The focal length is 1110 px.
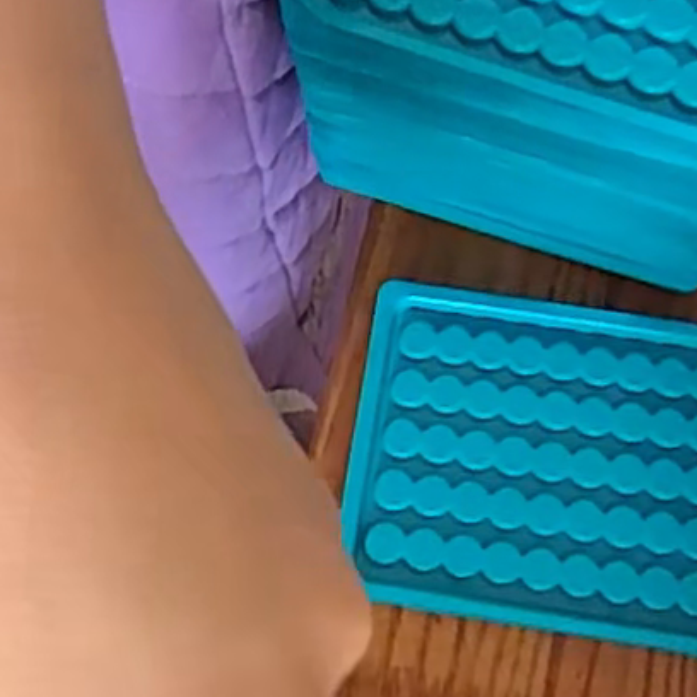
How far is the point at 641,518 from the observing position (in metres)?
0.338

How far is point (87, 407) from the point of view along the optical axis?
0.117 metres

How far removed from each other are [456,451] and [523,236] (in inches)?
2.83

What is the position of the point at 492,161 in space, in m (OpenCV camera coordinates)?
(0.042, -0.054, 0.313)

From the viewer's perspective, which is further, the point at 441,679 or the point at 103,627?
the point at 441,679

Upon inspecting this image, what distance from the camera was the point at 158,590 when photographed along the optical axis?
12.0 centimetres

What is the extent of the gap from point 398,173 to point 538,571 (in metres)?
0.127

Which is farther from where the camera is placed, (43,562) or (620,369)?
(620,369)

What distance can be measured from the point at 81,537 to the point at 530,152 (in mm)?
210

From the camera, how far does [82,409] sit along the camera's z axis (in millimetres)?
117

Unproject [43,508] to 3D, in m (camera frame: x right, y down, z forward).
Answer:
(-0.030, 0.015, 0.113)

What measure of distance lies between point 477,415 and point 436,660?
0.235 ft

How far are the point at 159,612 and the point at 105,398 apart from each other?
0.88 inches

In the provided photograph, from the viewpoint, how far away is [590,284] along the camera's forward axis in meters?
0.368

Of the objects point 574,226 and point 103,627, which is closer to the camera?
point 103,627

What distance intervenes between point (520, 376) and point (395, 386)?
0.039m

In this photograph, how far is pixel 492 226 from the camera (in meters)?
0.361

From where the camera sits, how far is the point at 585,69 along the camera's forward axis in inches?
10.41

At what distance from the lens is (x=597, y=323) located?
351 mm

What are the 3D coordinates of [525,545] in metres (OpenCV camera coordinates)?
(0.053, 0.057, 0.338)

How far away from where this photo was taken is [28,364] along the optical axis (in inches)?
4.49
